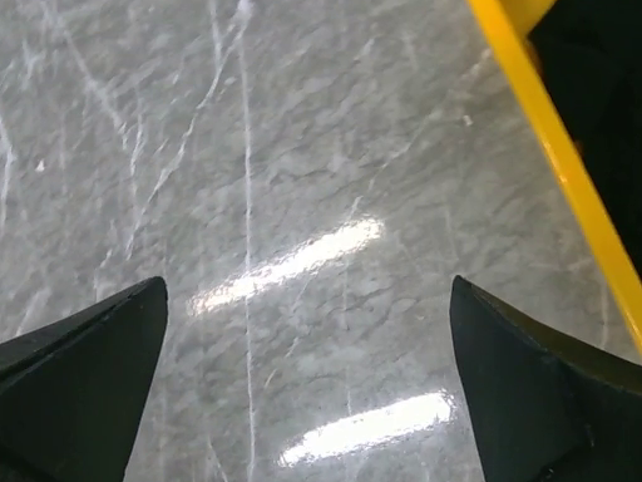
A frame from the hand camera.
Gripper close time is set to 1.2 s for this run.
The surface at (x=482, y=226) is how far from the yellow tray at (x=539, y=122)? 0.084 metres
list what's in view grey marbled surface, yellow-edged container-like object, two gripper fingers
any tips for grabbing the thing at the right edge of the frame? move right first, then pinch its rim
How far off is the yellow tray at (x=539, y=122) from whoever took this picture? 0.231 metres
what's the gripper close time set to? The gripper close time is set to 1.2 s.
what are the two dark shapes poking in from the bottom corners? the gripper's fingers
